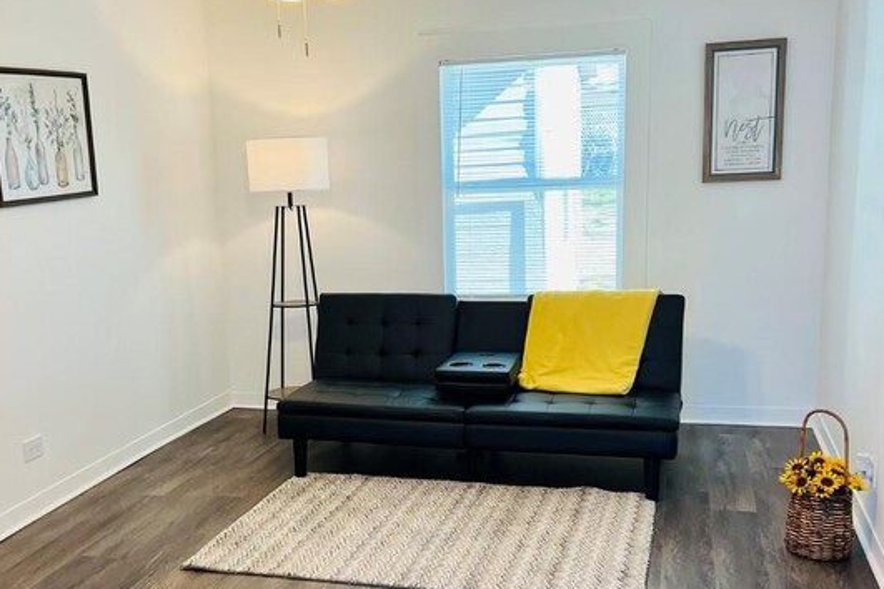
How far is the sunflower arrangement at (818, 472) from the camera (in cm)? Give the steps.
Opposite edges: (780, 472), (867, 486)
Real size ≈ 31.6 cm
Size in the image = √((867 − 780)² + (486 − 472)²) = 88 px
Focal length ≈ 990 px
Distance from the camera = focal length × real size ÷ size in the image = 990 × 31.6 ÷ 88 = 355.5 cm
